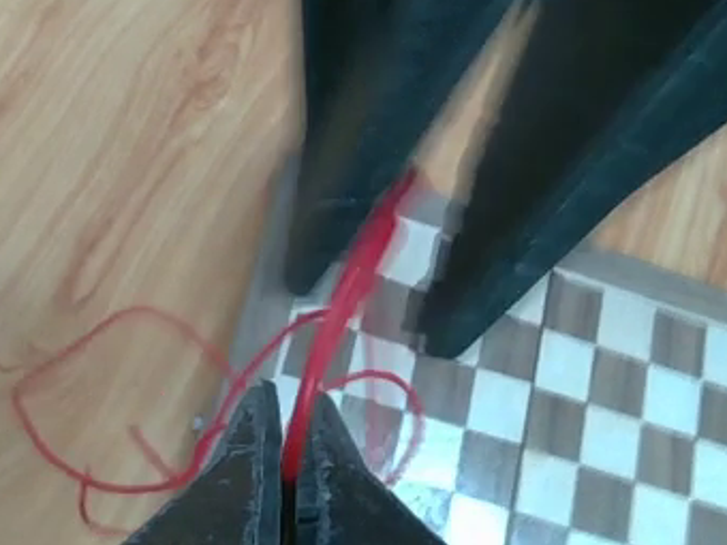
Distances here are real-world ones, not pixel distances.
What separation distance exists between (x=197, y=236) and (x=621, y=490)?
0.238 m

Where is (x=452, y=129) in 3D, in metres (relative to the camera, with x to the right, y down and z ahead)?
(0.048, -0.079, 0.522)

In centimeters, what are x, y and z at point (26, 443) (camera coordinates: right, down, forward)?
(-15.0, 7.6, 40.0)

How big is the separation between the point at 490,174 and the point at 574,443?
317 millimetres

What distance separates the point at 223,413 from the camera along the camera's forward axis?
1.377 feet

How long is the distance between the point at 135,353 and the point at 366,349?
4.27 inches

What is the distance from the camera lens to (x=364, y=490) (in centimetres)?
10.0

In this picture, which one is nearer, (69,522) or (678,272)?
(69,522)

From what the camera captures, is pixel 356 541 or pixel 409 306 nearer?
pixel 356 541

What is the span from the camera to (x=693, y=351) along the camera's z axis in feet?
1.583

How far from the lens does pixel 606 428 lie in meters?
0.453

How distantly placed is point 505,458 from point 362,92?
1.082 ft

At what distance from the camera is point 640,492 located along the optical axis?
446 mm

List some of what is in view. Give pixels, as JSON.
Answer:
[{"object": "red cable", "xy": [114, 400]}]

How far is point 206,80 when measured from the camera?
491 millimetres

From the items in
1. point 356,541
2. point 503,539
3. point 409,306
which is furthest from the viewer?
point 409,306

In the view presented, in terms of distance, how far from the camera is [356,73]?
0.443 ft

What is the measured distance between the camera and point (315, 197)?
13.6 centimetres
